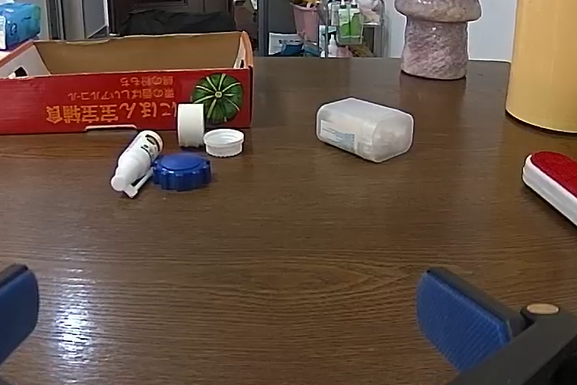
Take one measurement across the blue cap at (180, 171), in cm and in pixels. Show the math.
Real size ~ 5.4 cm
Endpoints: (151, 171), (211, 171)
Apparent size = 211 - 151 = 60 px
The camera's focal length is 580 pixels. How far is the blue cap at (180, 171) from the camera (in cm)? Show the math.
Distance from the camera = focal length * real size / apparent size = 580 * 5.4 / 60 = 52.2 cm
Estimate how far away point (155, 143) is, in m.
0.574
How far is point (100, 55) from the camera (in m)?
0.869
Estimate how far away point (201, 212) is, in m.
0.487
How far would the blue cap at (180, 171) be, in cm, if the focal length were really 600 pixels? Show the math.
Distance from the camera = focal length * real size / apparent size = 600 * 5.4 / 60 = 54.0 cm
